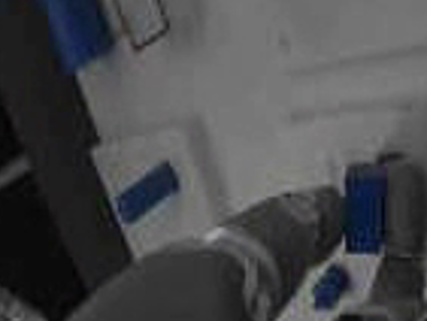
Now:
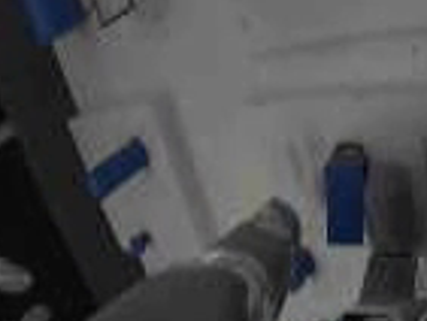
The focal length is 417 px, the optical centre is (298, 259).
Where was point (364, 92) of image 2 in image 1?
[405, 106]
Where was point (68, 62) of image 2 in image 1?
[91, 91]
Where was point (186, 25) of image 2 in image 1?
[221, 49]
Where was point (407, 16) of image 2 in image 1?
out of view
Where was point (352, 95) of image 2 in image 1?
[394, 109]
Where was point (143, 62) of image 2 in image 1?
[174, 87]
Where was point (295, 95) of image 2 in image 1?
[334, 112]
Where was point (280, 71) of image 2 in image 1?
[318, 90]
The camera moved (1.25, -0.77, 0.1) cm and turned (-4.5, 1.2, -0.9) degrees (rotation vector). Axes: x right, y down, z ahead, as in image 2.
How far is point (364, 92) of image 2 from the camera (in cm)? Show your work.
In image 1: (405, 106)
Lens distortion: too large to triangulate
Depth ≈ 13.1 cm
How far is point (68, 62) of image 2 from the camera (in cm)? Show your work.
In image 1: (91, 91)
Lens distortion: too large to triangulate
Depth ≈ 26.5 cm
